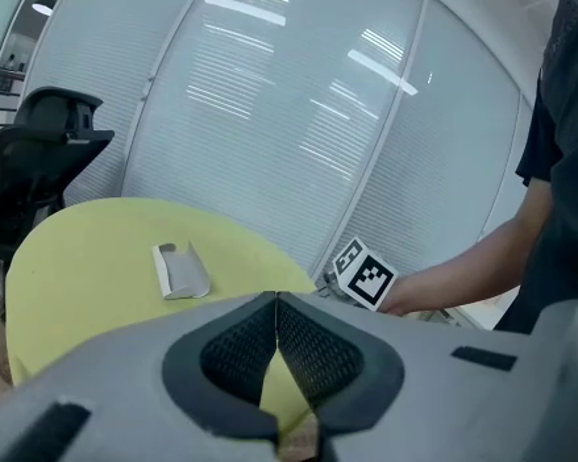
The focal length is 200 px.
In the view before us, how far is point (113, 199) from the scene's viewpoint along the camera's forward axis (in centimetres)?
52.7

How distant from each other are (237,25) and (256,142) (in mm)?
565

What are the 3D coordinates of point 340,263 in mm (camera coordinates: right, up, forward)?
(79, -52, 309)

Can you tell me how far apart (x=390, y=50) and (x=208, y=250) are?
1199 mm

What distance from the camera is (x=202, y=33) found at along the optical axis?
56.7cm

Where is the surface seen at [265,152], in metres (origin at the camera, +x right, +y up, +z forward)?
(-0.101, 0.341, 0.809)

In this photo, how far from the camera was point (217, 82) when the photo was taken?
0.669 meters

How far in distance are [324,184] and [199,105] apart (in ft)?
2.197

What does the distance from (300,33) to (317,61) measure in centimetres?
15.7

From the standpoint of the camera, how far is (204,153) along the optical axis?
780mm

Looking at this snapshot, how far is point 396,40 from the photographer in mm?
655

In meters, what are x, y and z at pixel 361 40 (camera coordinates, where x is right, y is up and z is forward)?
(0.365, 0.875, 0.650)

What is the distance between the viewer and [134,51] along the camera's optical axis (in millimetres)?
529

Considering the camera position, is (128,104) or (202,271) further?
(128,104)

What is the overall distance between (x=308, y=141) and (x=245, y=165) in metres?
0.300

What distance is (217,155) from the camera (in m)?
0.792

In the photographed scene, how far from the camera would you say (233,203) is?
2.881 feet

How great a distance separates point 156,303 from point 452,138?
1.436 m

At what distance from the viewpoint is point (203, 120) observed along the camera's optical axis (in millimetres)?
725

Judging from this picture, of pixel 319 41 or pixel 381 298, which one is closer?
pixel 381 298

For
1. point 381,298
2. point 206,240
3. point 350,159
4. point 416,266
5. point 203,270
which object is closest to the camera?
point 381,298

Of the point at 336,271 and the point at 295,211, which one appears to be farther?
the point at 295,211

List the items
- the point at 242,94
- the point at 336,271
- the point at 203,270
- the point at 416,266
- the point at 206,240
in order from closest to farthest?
the point at 336,271 < the point at 203,270 < the point at 206,240 < the point at 242,94 < the point at 416,266
